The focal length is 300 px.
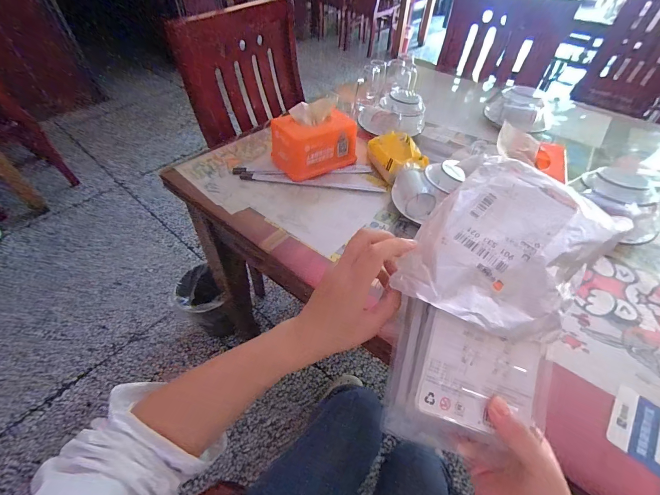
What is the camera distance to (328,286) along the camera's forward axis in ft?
0.958

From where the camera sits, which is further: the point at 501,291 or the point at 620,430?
the point at 620,430

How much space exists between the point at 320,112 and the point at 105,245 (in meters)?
1.404

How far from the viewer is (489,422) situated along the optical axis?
260 mm

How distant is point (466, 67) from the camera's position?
1056 mm

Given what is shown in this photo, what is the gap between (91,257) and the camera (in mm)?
1402

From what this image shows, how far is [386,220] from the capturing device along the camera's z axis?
0.548 metres

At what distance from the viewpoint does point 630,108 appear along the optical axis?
1.573m

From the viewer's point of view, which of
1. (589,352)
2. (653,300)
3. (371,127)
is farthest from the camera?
(371,127)

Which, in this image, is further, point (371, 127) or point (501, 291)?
point (371, 127)

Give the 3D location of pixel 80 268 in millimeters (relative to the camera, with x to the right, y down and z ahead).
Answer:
(-1112, 96, 1359)

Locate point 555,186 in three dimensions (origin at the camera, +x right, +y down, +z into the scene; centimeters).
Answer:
(22.5, -6.1, 30.3)

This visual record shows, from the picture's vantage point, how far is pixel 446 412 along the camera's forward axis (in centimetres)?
25.4

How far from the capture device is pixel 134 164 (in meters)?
1.916

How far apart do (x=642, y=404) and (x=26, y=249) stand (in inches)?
75.64

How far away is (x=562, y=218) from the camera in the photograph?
280mm

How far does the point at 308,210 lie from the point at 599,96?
6.510ft

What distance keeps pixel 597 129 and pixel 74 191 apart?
2263mm

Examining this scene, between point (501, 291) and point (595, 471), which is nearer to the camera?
point (501, 291)

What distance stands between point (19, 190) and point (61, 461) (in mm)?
1676

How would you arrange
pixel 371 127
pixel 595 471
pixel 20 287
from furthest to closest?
1. pixel 20 287
2. pixel 371 127
3. pixel 595 471

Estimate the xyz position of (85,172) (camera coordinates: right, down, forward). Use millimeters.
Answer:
(-1476, -452, 1836)

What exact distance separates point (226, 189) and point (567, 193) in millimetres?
536
